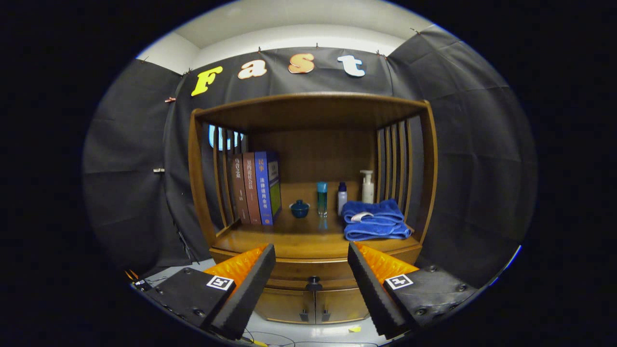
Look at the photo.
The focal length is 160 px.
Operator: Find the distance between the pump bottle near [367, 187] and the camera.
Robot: 641 millimetres.
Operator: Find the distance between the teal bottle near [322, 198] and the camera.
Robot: 643 millimetres.
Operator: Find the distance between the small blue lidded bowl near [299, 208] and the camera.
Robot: 616 millimetres.
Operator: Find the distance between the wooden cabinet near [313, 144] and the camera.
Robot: 728 millimetres.
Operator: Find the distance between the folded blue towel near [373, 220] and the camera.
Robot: 420 millimetres.
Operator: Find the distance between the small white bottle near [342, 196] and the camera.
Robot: 631 millimetres.
